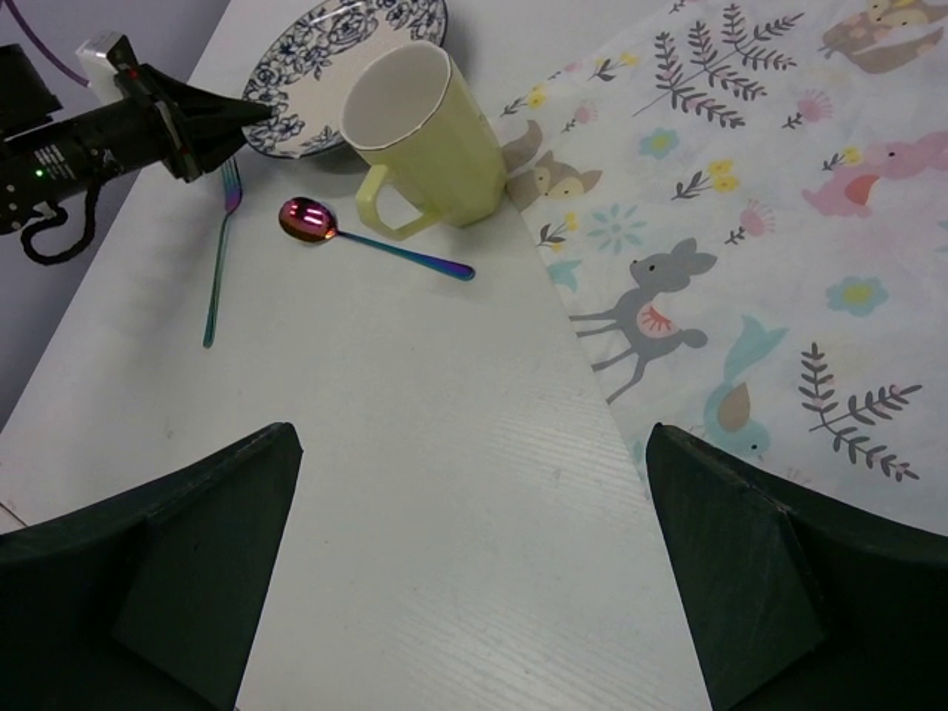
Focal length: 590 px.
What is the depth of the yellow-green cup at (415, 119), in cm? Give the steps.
True size ~ 11.2 cm
Endpoints: (399, 47), (438, 221)
Size in the image = sqrt((438 - 399)**2 + (221 - 47)**2) = 178 px
Depth = focal length * true size / size in the image = 590 * 11.2 / 178 = 37.1 cm
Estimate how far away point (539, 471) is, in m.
0.34
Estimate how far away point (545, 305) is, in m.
0.38
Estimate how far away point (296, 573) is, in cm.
39.7
